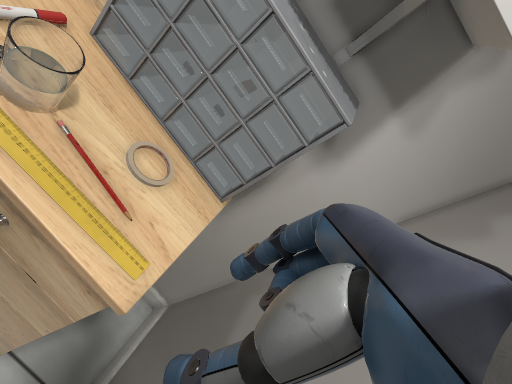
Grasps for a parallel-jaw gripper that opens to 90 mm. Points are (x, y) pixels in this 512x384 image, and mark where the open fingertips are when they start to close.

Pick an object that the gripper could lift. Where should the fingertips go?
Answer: [[159, 172], [173, 187]]

